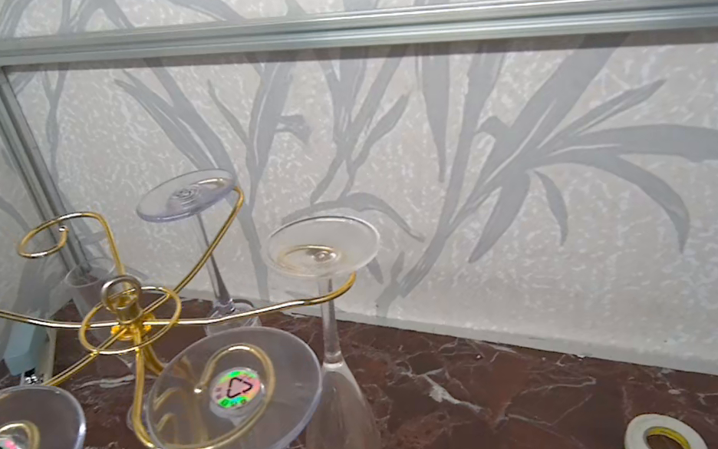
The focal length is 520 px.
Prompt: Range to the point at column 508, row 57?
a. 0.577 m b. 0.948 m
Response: a.

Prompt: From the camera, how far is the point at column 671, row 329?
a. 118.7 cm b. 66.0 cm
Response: b.

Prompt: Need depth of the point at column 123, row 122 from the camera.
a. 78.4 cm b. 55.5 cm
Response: a.

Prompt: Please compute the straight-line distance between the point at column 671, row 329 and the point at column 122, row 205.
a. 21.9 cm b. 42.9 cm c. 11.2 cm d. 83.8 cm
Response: d.

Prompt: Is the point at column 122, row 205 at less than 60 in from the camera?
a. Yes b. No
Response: a.

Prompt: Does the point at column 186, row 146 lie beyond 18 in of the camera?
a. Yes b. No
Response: a.

